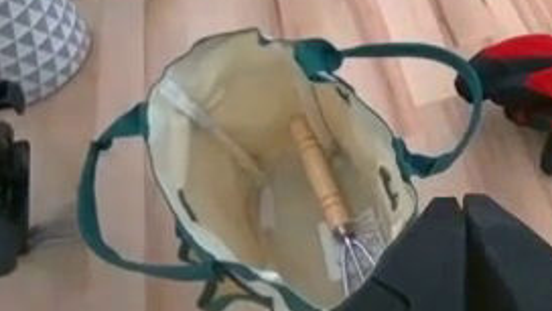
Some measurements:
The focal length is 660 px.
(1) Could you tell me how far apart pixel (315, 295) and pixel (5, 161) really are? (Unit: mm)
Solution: 234 mm
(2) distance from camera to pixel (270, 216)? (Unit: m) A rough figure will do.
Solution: 0.51 m
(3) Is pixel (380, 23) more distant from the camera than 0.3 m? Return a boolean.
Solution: true
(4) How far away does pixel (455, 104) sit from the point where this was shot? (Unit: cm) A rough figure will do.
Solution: 51 cm
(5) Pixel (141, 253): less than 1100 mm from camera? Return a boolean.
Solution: true
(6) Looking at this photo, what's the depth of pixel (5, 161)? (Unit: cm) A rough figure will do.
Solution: 50 cm
